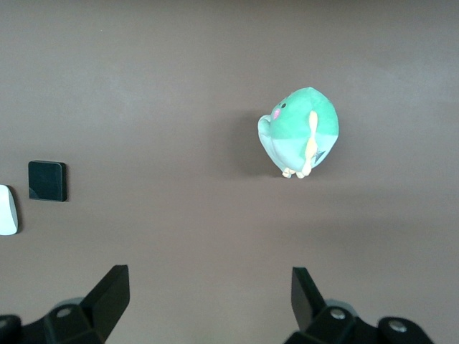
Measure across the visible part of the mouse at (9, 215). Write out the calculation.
True size ≈ 10.7 cm
Edges: (9, 187), (9, 235)
Apparent size = 235 - 187 = 48 px
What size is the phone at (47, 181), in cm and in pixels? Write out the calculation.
True size ≈ 8.4 cm
Edges: (47, 161), (47, 200)
Apparent size = 200 - 161 = 39 px
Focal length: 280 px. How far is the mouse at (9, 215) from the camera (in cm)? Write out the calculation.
Distance from the camera = focal length * true size / apparent size = 280 * 10.7 / 48 = 62.4 cm
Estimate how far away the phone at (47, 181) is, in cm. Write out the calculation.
Distance from the camera = focal length * true size / apparent size = 280 * 8.4 / 39 = 60.3 cm
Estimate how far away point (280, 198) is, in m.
0.597
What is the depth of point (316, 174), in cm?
58.8
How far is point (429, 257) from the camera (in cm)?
61.2
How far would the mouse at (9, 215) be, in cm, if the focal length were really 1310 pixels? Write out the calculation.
Distance from the camera = focal length * true size / apparent size = 1310 * 10.7 / 48 = 292.0 cm
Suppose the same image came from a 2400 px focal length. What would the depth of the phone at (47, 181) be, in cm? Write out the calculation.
Distance from the camera = focal length * true size / apparent size = 2400 * 8.4 / 39 = 516.9 cm
